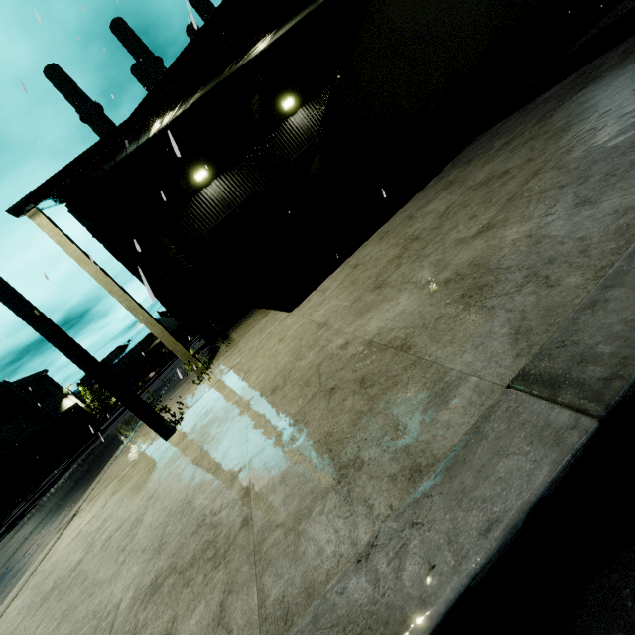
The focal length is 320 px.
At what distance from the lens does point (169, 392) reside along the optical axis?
36.2 feet

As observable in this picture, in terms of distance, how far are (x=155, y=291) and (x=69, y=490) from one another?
788cm

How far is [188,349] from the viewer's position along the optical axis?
8203mm

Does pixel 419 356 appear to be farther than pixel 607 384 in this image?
Yes

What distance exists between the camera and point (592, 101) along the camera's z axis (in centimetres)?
314

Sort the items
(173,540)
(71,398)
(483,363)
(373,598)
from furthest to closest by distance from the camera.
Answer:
1. (71,398)
2. (173,540)
3. (483,363)
4. (373,598)

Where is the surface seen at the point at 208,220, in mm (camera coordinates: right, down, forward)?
(-4628, -4120, 13523)

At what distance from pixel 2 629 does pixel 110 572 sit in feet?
7.34

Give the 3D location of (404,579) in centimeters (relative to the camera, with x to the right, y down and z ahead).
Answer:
(25, 74, 90)

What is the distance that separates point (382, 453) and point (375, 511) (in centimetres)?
25

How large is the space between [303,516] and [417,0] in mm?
8170

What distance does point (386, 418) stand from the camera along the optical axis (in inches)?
61.4

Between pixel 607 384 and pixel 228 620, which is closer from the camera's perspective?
pixel 607 384

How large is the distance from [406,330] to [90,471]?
14.1 metres

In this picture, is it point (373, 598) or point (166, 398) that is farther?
point (166, 398)

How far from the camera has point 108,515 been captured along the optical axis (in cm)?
386

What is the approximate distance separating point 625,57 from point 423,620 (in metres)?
5.59

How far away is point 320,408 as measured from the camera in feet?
6.98

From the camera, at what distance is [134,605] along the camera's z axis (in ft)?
6.06

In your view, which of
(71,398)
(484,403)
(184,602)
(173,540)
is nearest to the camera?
(484,403)

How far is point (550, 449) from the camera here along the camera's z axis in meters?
0.90

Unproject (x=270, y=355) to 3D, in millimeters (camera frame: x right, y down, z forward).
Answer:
(-658, 533, 4430)

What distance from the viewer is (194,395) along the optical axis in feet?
21.0
